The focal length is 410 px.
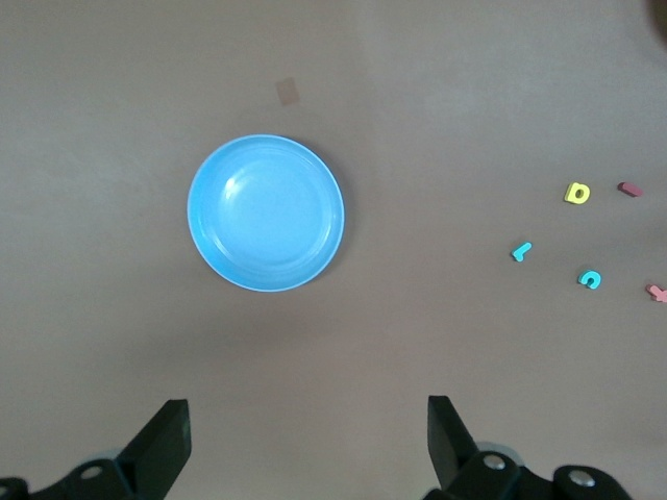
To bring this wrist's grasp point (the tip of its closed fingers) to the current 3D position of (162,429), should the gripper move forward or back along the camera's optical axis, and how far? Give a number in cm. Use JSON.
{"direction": "back", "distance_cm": 3.9}

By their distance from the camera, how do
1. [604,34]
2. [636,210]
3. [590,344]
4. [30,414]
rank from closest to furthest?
[604,34]
[636,210]
[590,344]
[30,414]

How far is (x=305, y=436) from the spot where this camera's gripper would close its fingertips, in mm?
483

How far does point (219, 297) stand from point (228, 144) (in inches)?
8.15

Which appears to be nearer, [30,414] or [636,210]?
[636,210]

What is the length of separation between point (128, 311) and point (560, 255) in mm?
594

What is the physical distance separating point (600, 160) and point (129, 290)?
64.4cm

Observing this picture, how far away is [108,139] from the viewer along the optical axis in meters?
0.52

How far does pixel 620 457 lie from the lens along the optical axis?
0.59 m

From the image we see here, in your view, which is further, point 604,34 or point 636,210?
point 636,210

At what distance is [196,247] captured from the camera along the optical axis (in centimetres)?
54.3

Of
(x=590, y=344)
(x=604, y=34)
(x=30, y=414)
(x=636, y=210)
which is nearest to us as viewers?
(x=604, y=34)

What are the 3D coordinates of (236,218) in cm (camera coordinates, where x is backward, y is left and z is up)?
(-52.7, 13.1, 4.7)

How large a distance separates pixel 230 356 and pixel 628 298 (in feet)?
1.81

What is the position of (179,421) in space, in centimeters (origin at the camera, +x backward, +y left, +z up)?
(-14.0, 5.5, -5.8)

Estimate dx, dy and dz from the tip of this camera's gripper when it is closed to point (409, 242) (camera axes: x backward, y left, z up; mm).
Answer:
(-367, -105, 78)

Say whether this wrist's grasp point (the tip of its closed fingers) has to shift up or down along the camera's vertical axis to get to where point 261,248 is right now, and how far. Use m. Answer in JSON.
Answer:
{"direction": "up", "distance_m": 0.070}

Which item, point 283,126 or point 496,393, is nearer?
point 283,126

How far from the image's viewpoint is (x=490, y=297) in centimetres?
54.3

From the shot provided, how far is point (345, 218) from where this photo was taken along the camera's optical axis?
52.8 cm

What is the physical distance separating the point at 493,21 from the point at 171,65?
392 millimetres

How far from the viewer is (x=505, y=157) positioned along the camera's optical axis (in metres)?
0.51

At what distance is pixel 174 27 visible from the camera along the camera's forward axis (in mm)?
486

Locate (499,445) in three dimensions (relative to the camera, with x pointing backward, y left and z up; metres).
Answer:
(-0.589, -0.240, -0.281)

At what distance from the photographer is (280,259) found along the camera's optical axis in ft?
1.76

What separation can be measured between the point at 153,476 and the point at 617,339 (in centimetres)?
61.7

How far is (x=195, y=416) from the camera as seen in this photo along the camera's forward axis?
1.961ft
